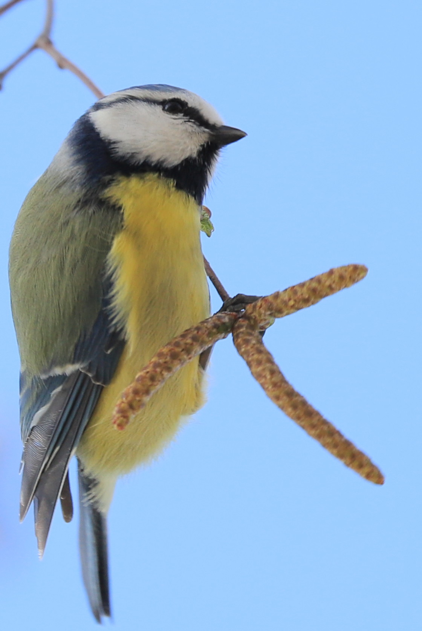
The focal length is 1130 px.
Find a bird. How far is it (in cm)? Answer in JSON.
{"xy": [111, 300], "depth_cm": 24.6}
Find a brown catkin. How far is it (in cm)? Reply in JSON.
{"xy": [297, 402], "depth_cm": 18.4}
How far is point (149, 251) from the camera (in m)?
0.246
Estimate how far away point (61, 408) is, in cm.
24.9
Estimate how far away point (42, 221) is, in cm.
25.7
